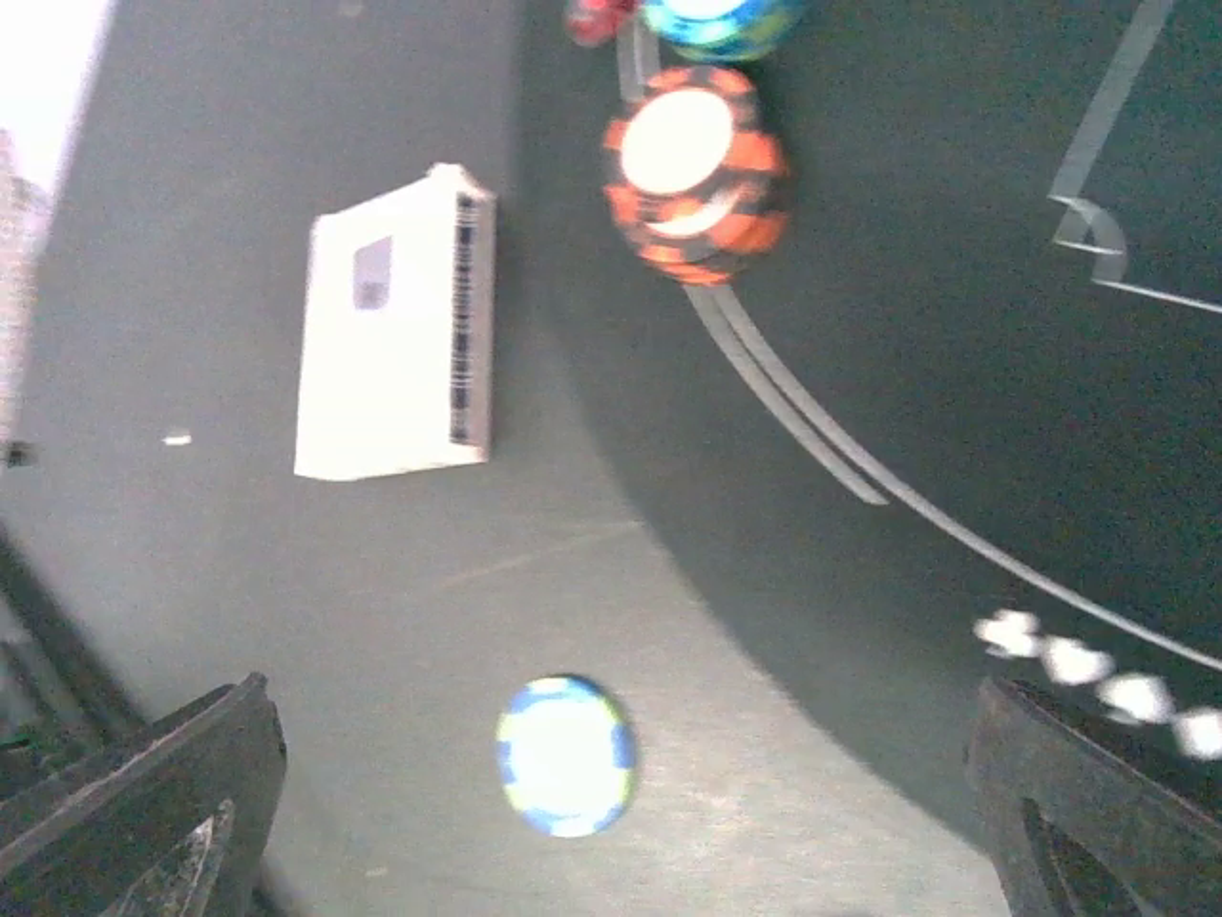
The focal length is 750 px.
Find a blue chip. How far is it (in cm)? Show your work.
Pixel: (566, 749)
Endpoints: (566, 677), (566, 835)
Apparent size = 835 - 677 = 158 px
Actual size ≈ 4.0 cm
Distance from the camera = focal length * actual size / apparent size = 750 * 4.0 / 158 = 19.0 cm
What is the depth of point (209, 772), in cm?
7.9
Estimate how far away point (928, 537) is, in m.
0.153
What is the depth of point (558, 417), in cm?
21.5
